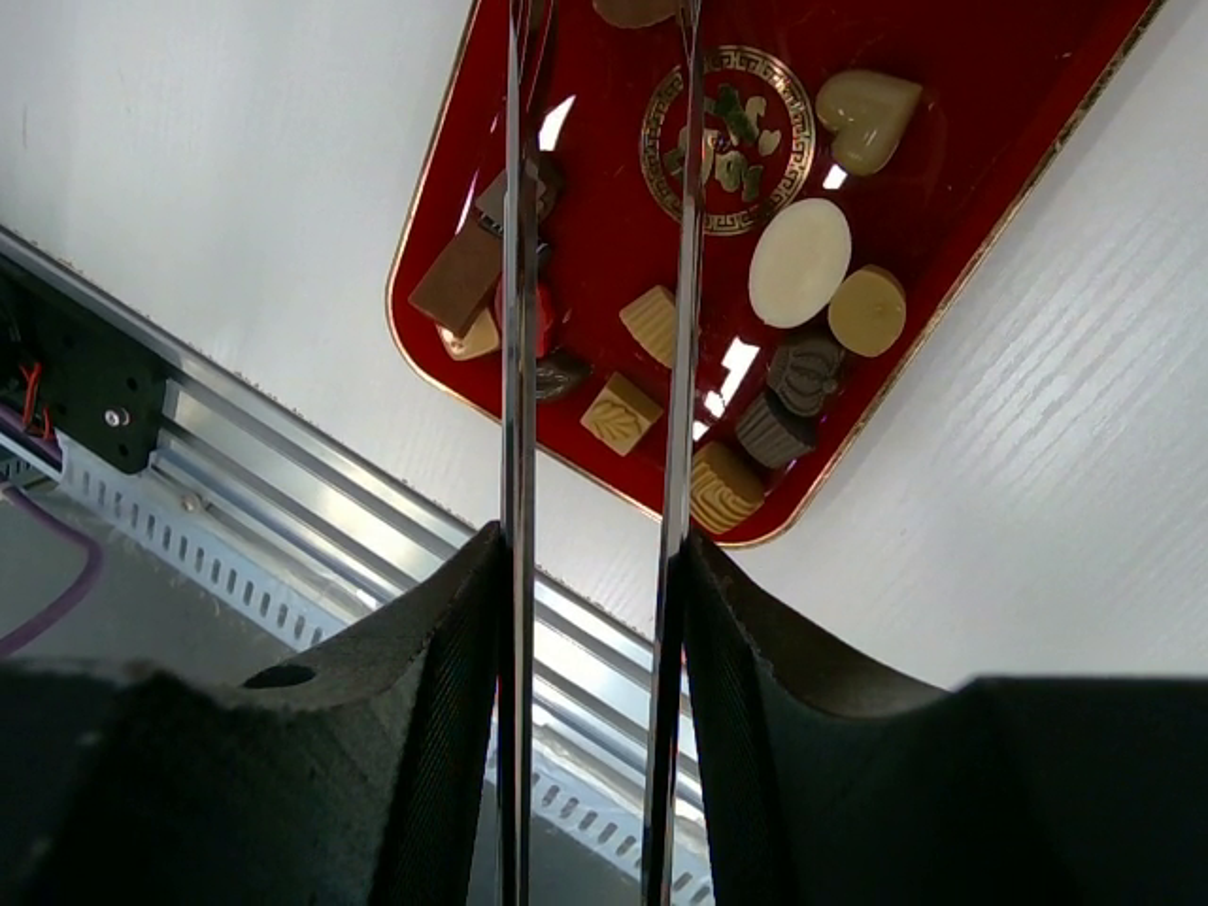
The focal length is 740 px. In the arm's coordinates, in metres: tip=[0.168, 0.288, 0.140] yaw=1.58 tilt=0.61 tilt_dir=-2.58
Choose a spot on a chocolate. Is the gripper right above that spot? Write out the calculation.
Chocolate: at (774, 435)
Spot straight below the gripper: (720, 389)
Gap right in the picture ≈ 0.022 m
Gap up in the picture ≈ -0.009 m
Picture right, in the arm's axes = (cos(yaw), sin(yaw)) = (cos(1.58), sin(1.58)) = (-0.009, 1.000)
Picture up, in the arm's axes = (-sin(yaw), cos(yaw)) = (-1.000, -0.009)
Move = gap right × picture right + gap up × picture up = 0.022 × (-0.009, 1.000) + (-0.009) × (-1.000, -0.009) = (0.009, 0.022) m
New position = tip + move = (0.168, 0.288) + (0.009, 0.022) = (0.177, 0.310) m
Length of the move = √(0.009² + 0.022²) = 0.024 m
Lined up (within 0.02 m)? 0.024 ≥ 0.02, so no
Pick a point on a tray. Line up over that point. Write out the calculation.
Tray: at (1008, 74)
Spot straight below the gripper: (720, 389)
Gap right in the picture ≈ 0.074 m
Gap up in the picture ≈ 0.096 m
Picture right, in the arm's axes = (cos(yaw), sin(yaw)) = (cos(1.58), sin(1.58)) = (-0.009, 1.000)
Picture up, in the arm's axes = (-sin(yaw), cos(yaw)) = (-1.000, -0.009)
Move = gap right × picture right + gap up × picture up = 0.074 × (-0.009, 1.000) + 0.096 × (-1.000, -0.009) = (-0.097, 0.073) m
New position = tip + move = (0.168, 0.288) + (-0.097, 0.073) = (0.071, 0.361) m
Length of the move = √((-0.097)² + 0.073²) = 0.121 m
Lined up to begin with (within 0.02 m)? 0.121 ≥ 0.02, so no
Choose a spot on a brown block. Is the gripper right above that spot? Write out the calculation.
Brown block: at (623, 414)
Spot straight below the gripper: (720, 389)
Gap right in the picture ≈ -0.030 m
Gap up in the picture ≈ -0.010 m
Picture right, in the arm's axes = (cos(yaw), sin(yaw)) = (cos(1.58), sin(1.58)) = (-0.009, 1.000)
Picture up, in the arm's axes = (-sin(yaw), cos(yaw)) = (-1.000, -0.009)
Move = gap right × picture right + gap up × picture up = -0.030 × (-0.009, 1.000) + (-0.010) × (-1.000, -0.009) = (0.010, -0.030) m
New position = tip + move = (0.168, 0.288) + (0.010, -0.030) = (0.178, 0.258) m
Length of the move = √(0.010² + (-0.030)²) = 0.032 m
Lined up (within 0.02 m)? 0.032 ≥ 0.02, so no
